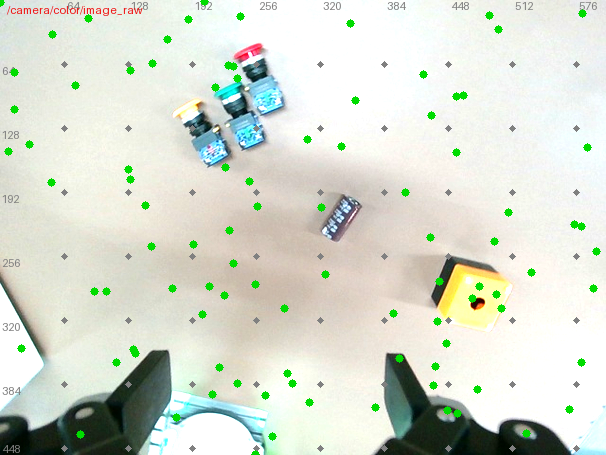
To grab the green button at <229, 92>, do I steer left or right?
left

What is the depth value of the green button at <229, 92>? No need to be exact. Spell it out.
seventeen inches

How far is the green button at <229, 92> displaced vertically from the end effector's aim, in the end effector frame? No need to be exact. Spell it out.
up: eight inches

